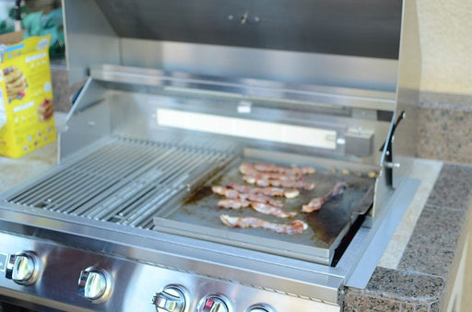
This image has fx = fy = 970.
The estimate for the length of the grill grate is 0.47 meters.
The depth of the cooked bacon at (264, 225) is 1.77 meters.
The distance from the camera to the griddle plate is 1.68 meters.
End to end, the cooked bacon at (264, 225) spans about 0.16 meters.
